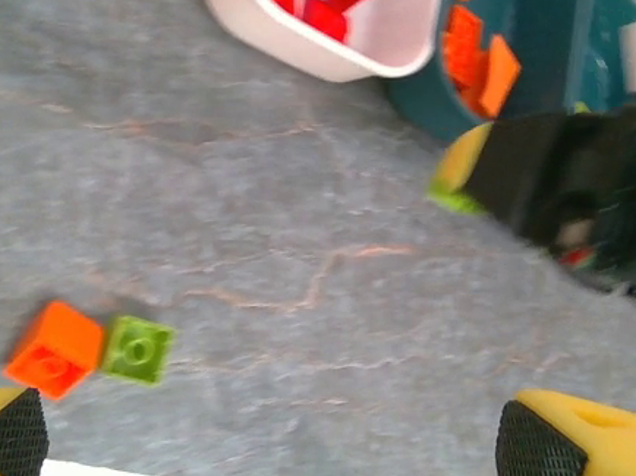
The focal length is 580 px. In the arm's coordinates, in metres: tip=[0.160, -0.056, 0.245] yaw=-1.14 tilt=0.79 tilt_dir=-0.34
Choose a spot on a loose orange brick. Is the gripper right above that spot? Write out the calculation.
Loose orange brick: at (54, 349)
Where the gripper would land: (7, 307)
Error right in the picture ≈ 0.015 m
Error up in the picture ≈ -0.019 m
Picture right, in the arm's axes = (cos(yaw), sin(yaw)) = (cos(-1.14), sin(-1.14)) = (0.418, -0.909)
Picture up, in the arm's axes = (-sin(yaw), cos(yaw)) = (0.909, 0.418)
Move = error right × picture right + error up × picture up = 0.015 × (0.418, -0.909) + (-0.019) × (0.909, 0.418) = (-0.011, -0.022) m
Target = tip + move = (0.160, -0.056) + (-0.011, -0.022) = (0.149, -0.078) m
Length of the move = √((-0.011)² + (-0.022)²) = 0.025 m
Lined up (within 0.02 m)? 0.025 ≥ 0.02, so no
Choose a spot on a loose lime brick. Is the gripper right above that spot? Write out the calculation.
Loose lime brick: at (138, 347)
Where the gripper would land: (7, 307)
Error right in the picture ≈ 0.062 m
Error up in the picture ≈ -0.024 m
Picture right, in the arm's axes = (cos(yaw), sin(yaw)) = (cos(-1.14), sin(-1.14)) = (0.418, -0.909)
Picture up, in the arm's axes = (-sin(yaw), cos(yaw)) = (0.909, 0.418)
Move = error right × picture right + error up × picture up = 0.062 × (0.418, -0.909) + (-0.024) × (0.909, 0.418) = (0.004, -0.066) m
Target = tip + move = (0.160, -0.056) + (0.004, -0.066) = (0.164, -0.122) m
Length of the move = √(0.004² + (-0.066)²) = 0.066 m
Lined up (within 0.02 m)? 0.066 ≥ 0.02, so no
